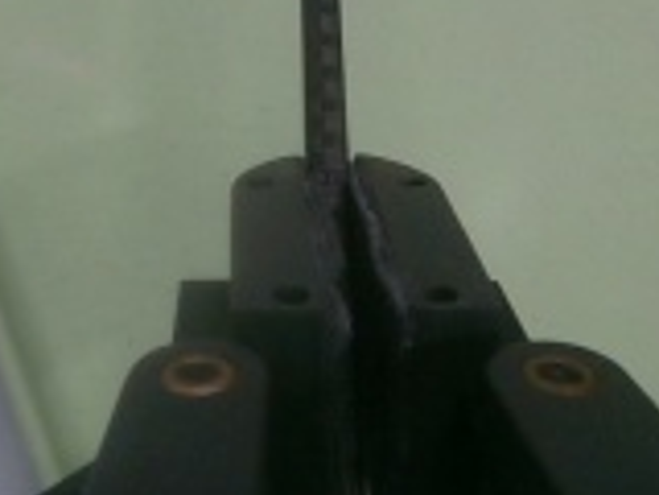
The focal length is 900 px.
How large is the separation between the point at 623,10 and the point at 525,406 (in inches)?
6.66

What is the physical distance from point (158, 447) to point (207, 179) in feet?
0.326

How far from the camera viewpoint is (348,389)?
91 mm

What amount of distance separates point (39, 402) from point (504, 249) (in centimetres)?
9.1

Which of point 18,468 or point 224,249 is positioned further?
point 224,249

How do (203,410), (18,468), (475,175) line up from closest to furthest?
1. (203,410)
2. (18,468)
3. (475,175)

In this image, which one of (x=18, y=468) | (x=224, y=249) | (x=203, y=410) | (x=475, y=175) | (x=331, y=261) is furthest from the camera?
(x=475, y=175)

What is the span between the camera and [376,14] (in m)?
0.189

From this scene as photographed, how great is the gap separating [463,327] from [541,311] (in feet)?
0.328

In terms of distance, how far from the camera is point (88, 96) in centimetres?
15.7

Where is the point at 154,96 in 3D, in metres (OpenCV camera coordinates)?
(-0.032, -0.028, 0.162)

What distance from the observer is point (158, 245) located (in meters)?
0.151

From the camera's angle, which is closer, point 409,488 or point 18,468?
point 409,488

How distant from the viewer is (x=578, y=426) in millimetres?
68

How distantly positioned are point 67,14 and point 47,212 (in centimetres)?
4.1

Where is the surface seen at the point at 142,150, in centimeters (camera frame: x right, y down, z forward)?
(-3.4, -1.7, 15.6)

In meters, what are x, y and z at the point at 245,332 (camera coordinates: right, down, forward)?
(-0.007, 0.007, 0.077)

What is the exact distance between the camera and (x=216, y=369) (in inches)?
2.88

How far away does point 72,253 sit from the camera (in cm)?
14.4

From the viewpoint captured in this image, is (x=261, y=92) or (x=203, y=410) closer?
(x=203, y=410)

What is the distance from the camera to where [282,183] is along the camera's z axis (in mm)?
99

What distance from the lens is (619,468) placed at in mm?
64
